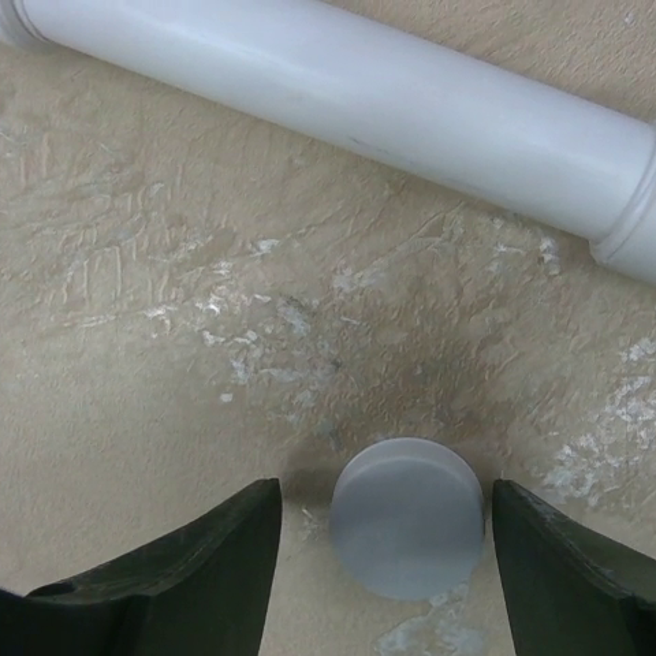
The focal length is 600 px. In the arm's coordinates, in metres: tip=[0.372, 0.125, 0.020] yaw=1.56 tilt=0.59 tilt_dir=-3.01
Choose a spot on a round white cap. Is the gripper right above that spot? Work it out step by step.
Round white cap: at (407, 517)
Going straight down, the gripper lands at: (385, 481)
Error right in the picture ~ 0.006 m
Error up in the picture ~ -0.007 m
Picture right, in the arm's axes = (cos(yaw), sin(yaw)) = (cos(1.56), sin(1.56)) = (0.011, 1.000)
Picture up, in the arm's axes = (-sin(yaw), cos(yaw)) = (-1.000, 0.011)
Move = error right * picture right + error up * picture up = 0.006 * (0.011, 1.000) + (-0.007) * (-1.000, 0.011) = (0.007, 0.006) m
New position = tip + move = (0.372, 0.125) + (0.007, 0.006) = (0.379, 0.131) m
Distance to move = sqrt(0.007**2 + 0.006**2) = 0.009 m
Lined up (within 0.02 m)? 0.009 < 0.02, so yes
